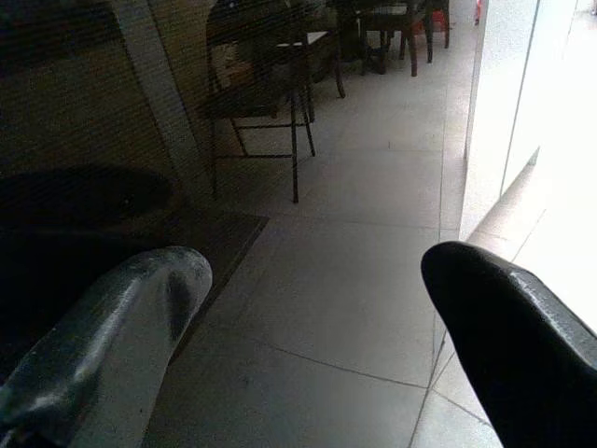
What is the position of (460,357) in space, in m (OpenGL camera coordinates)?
(0.037, -0.032, -0.087)

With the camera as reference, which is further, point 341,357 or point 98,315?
point 341,357

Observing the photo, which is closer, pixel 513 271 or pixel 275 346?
pixel 513 271

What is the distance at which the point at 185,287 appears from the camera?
91 millimetres

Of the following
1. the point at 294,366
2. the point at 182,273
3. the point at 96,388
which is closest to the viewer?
the point at 96,388

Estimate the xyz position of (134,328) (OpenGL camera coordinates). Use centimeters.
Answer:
(-3.0, -2.0, -6.8)

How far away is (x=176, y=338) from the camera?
88 millimetres

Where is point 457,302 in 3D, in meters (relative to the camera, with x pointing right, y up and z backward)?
(0.038, -0.020, -0.090)

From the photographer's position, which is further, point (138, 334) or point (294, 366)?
point (294, 366)

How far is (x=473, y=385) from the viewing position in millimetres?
81

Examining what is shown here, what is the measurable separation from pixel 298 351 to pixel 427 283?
846mm

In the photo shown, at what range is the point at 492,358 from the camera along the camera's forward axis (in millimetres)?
77

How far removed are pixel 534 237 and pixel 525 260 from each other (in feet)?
0.319

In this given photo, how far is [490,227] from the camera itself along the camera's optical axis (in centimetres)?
108.0

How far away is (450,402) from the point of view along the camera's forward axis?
2.463 feet

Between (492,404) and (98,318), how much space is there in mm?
77

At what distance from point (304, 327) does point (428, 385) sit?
1.011 ft

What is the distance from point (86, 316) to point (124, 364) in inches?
0.41

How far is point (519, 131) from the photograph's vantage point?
998mm

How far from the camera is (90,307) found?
0.066 m

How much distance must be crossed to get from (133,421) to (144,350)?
0.012 metres

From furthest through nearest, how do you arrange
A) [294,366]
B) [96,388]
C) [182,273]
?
[294,366]
[182,273]
[96,388]

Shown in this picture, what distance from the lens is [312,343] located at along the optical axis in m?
0.905
